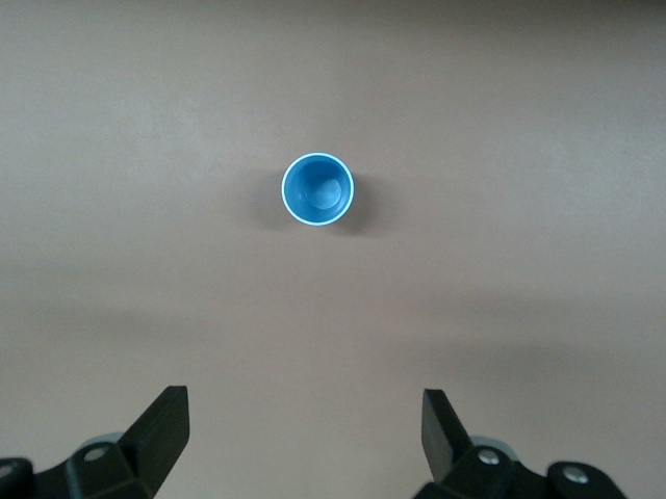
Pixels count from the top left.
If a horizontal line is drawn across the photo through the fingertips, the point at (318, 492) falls below it.
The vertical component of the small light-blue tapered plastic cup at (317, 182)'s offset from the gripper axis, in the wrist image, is 10.7 centimeters up.
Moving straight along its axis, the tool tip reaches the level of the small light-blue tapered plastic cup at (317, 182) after 39.1 centimeters.
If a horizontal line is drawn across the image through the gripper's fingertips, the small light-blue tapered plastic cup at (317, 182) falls above it.
